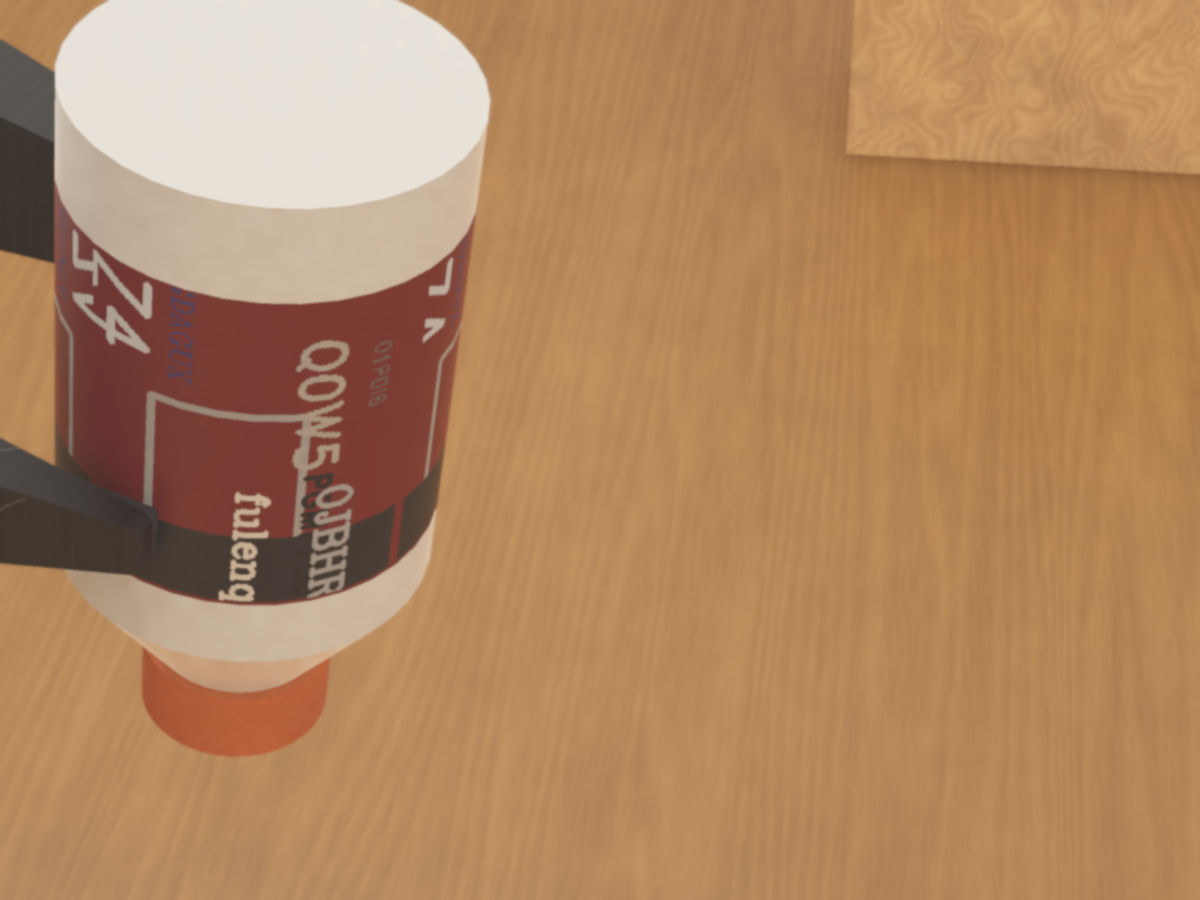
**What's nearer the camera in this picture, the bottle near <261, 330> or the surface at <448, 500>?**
The bottle near <261, 330>.

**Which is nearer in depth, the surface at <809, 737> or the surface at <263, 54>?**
The surface at <263, 54>.

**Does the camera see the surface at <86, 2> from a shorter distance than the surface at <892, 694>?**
Nope.

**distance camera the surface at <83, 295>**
33 centimeters.

